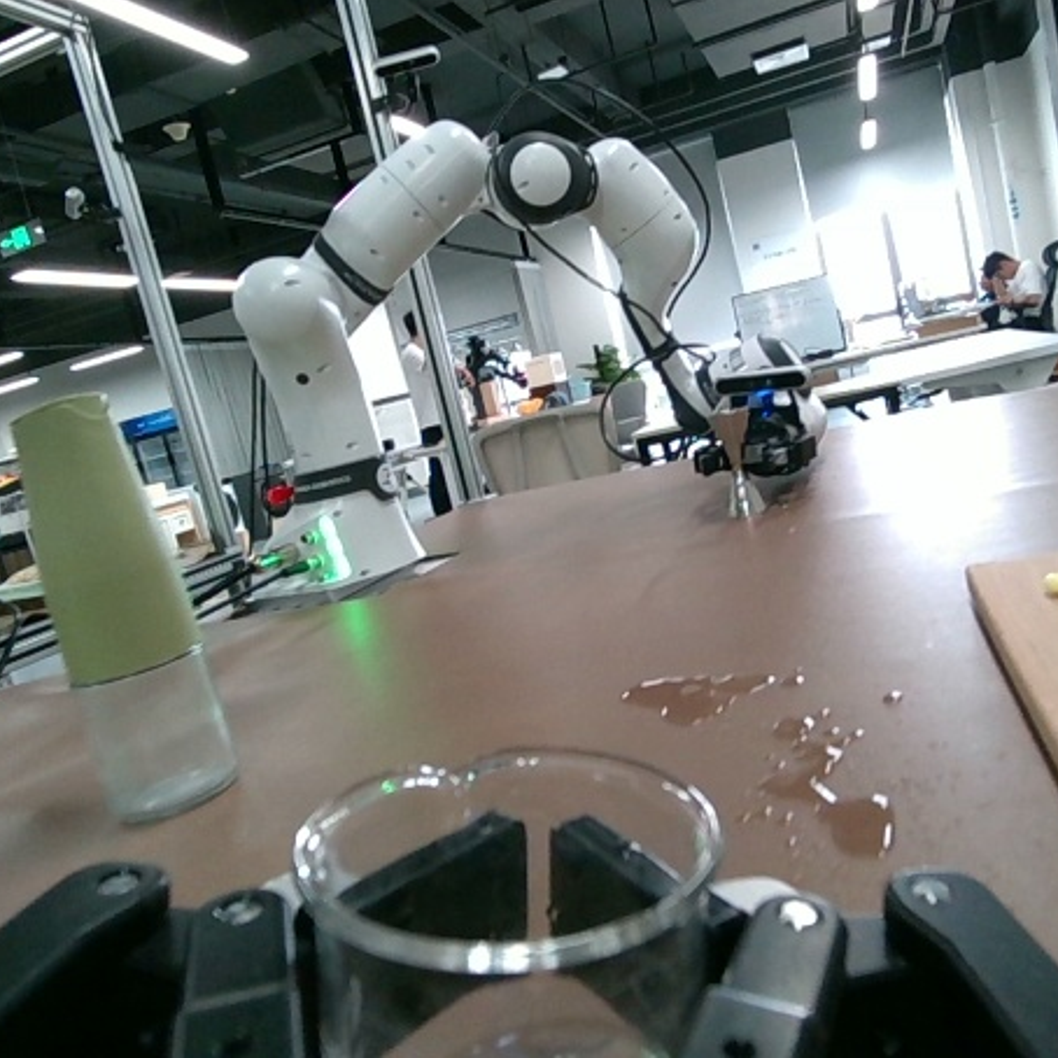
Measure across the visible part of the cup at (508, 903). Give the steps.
True span: about 4.6 cm
Opposite edges: (306, 903), (707, 903)
Span in the image = 707 - 306 = 401 px
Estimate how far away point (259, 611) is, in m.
1.105
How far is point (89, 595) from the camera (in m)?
0.486
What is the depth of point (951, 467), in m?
0.997
